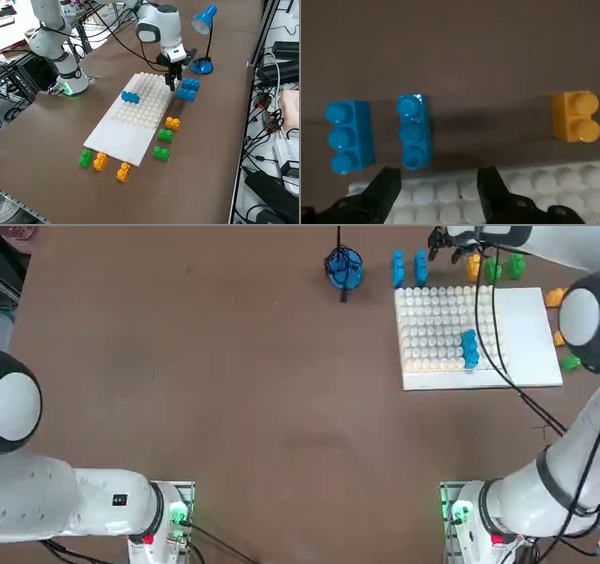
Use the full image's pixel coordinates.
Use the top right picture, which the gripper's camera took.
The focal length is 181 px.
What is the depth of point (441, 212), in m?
0.237
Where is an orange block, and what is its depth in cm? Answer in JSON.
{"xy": [575, 115], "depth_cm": 21.7}
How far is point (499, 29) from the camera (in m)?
0.256
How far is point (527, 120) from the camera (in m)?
0.262
